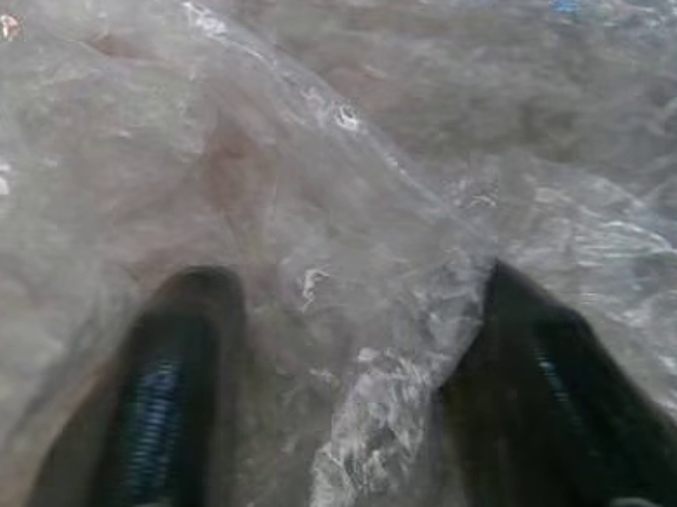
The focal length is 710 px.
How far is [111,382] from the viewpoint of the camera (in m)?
0.067

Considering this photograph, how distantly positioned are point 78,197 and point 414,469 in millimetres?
59

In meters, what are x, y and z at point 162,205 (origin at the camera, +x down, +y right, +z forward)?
(-0.007, -0.026, 0.101)

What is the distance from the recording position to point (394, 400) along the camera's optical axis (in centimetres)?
8.9

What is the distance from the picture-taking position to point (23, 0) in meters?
0.104

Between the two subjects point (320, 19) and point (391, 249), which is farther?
point (320, 19)

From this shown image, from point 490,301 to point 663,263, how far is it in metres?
0.036

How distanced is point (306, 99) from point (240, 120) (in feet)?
0.033

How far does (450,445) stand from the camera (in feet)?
0.287

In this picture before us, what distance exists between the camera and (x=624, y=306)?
0.099 meters

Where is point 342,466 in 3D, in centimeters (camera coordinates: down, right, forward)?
(2.6, 0.0, 8.8)

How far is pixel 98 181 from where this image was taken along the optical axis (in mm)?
100

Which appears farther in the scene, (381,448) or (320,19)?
(320,19)

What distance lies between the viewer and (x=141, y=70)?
10.4 centimetres

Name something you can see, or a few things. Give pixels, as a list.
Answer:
- crumpled clear plastic wrap (243, 132)

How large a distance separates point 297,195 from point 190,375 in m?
0.037

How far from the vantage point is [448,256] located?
0.089 meters
